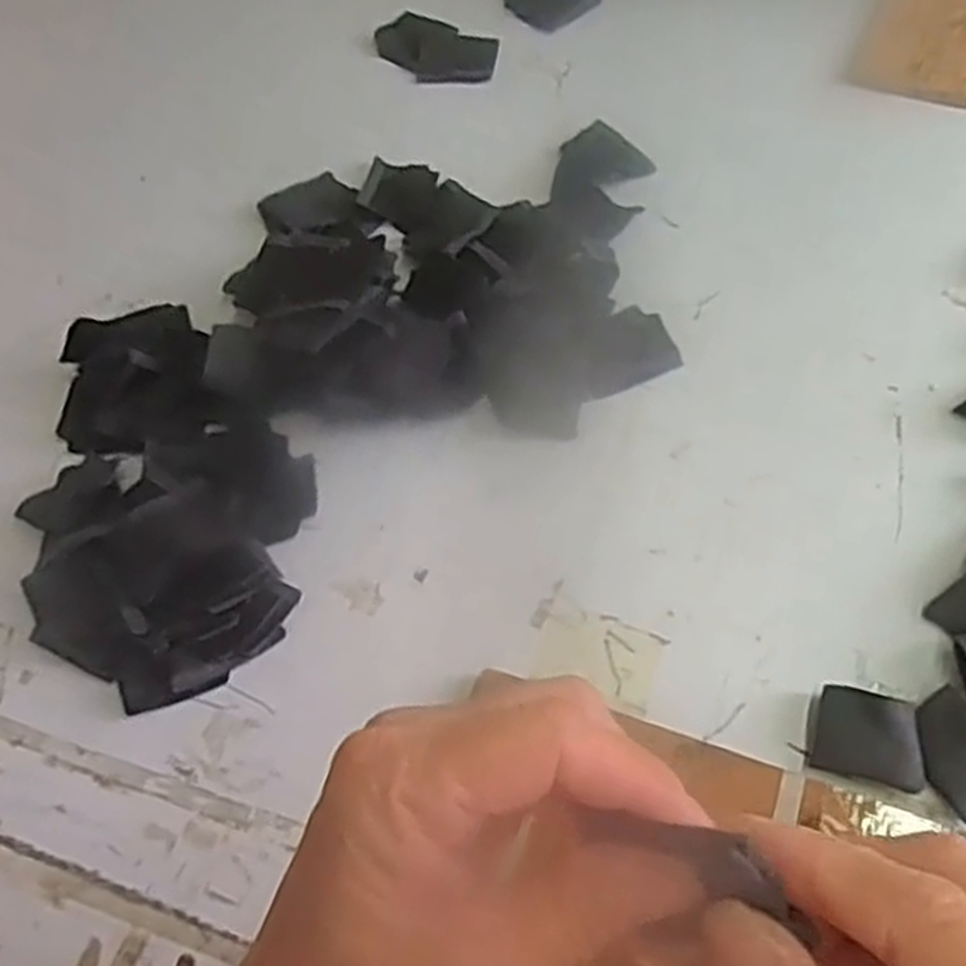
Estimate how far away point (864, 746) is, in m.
0.400
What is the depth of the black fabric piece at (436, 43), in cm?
69.4
